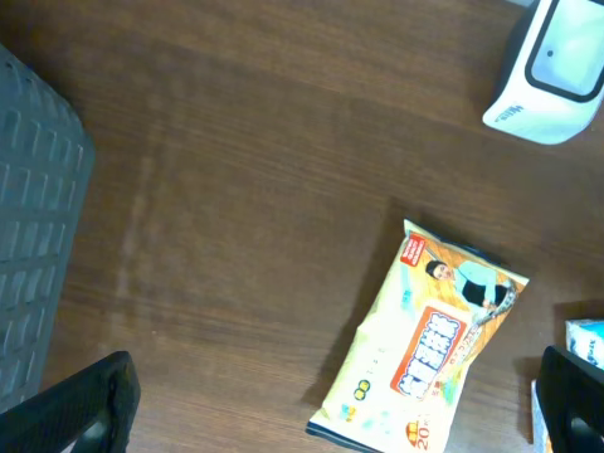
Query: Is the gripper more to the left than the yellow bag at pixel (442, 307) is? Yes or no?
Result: yes
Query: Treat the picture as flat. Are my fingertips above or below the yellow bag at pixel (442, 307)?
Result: below
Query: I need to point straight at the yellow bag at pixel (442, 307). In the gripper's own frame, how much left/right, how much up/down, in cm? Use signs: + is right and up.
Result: 9.1, -15.4
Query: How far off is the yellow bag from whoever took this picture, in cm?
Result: 36.8
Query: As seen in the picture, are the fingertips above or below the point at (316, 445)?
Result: above
